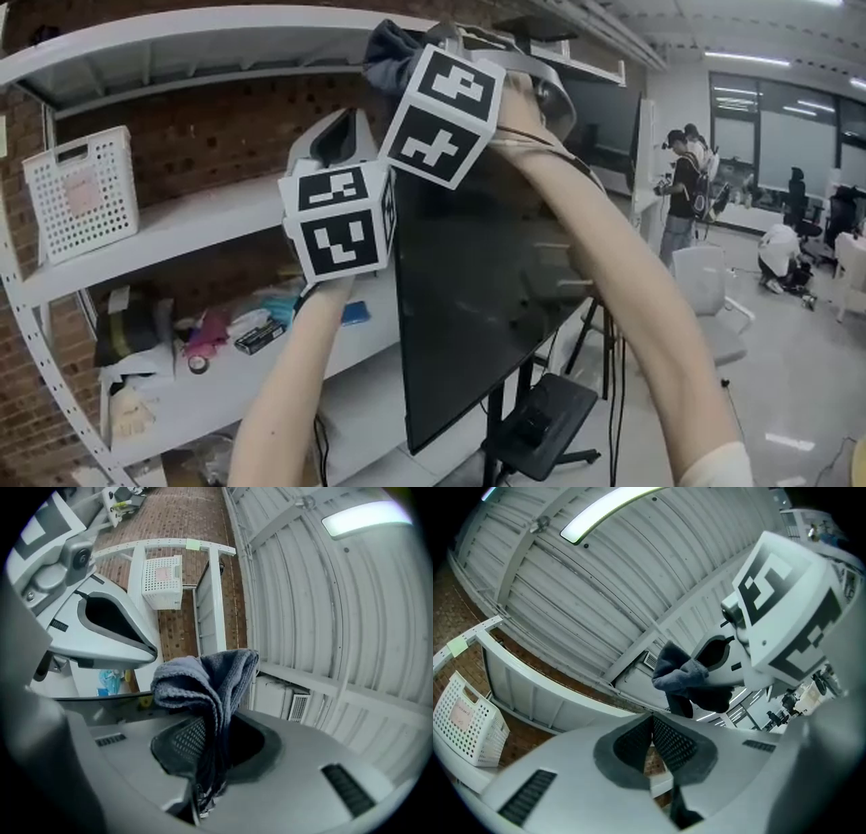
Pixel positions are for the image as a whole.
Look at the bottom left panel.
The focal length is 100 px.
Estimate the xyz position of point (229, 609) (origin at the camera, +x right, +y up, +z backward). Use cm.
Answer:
(12.9, 61.2, -123.0)

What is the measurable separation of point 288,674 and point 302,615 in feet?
2.341

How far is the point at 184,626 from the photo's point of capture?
42.39 inches

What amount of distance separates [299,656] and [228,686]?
137.6 cm

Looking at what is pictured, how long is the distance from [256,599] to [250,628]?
0.414 metres

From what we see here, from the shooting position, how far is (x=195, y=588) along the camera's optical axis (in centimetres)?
100.0

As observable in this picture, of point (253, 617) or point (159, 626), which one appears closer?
point (159, 626)

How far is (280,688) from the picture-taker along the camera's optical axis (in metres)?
1.042

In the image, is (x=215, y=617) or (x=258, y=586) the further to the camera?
(x=258, y=586)

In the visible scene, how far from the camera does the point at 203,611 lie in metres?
0.837

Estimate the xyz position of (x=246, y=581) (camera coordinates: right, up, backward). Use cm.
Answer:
(37.1, 104.8, -118.8)

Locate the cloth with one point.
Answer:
(206, 680)

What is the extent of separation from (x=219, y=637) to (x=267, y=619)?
1.254 metres

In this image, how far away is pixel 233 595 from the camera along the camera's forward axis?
1218 millimetres

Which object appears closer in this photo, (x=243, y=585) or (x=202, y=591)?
(x=202, y=591)

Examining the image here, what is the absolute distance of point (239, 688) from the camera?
3.29 inches

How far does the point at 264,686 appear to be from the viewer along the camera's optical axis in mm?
1258

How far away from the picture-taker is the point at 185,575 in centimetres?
97.7
